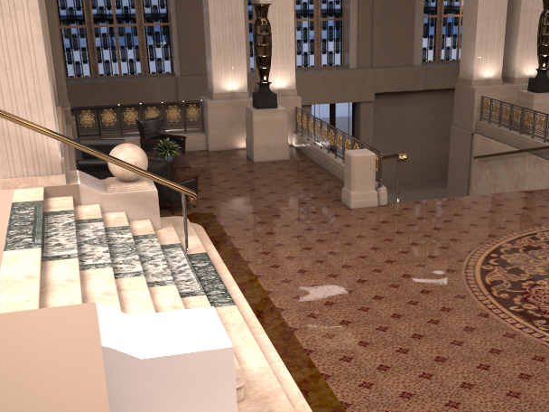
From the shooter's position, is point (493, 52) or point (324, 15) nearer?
point (493, 52)

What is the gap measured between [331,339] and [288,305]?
0.98 meters

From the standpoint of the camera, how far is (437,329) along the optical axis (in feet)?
25.8

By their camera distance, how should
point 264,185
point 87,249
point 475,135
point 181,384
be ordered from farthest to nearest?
point 475,135
point 264,185
point 87,249
point 181,384

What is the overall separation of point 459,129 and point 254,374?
1300cm

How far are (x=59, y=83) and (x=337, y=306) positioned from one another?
945cm

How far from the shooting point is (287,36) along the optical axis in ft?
55.0

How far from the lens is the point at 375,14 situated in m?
24.1

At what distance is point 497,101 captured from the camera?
1797 centimetres

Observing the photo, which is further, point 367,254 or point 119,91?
point 119,91

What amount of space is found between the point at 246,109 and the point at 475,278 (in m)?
7.76

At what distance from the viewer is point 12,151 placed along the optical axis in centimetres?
977

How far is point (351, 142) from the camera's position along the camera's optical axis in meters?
13.6

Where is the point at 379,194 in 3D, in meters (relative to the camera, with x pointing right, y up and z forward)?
(1.62, 0.17, 12.35)

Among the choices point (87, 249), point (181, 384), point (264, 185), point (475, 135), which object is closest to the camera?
point (181, 384)

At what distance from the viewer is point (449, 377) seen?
22.5 ft

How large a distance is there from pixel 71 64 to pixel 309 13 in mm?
6920

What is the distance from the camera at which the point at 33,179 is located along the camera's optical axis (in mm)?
9871

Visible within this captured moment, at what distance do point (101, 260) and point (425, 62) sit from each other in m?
19.3

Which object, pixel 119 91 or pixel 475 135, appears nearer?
pixel 475 135

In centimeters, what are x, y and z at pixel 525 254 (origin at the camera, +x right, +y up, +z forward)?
(319, -60, 1002)

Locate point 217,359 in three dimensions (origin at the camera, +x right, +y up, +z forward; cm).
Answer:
(-42, -111, 573)

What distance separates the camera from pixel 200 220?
11.8 metres
